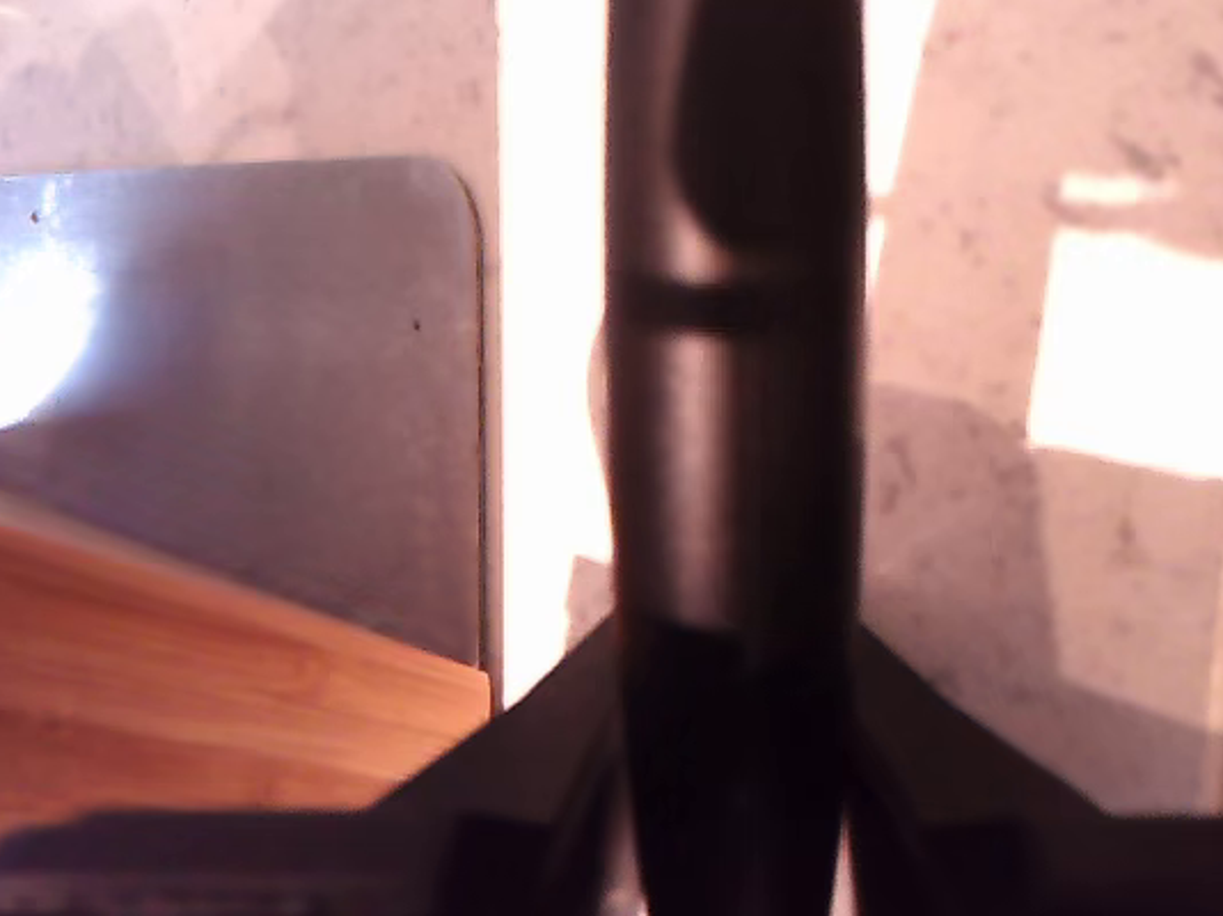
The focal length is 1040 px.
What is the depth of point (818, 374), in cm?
6.8
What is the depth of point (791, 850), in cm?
8.1
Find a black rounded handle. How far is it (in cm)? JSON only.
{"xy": [734, 289], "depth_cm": 6.4}
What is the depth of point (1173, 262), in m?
0.11
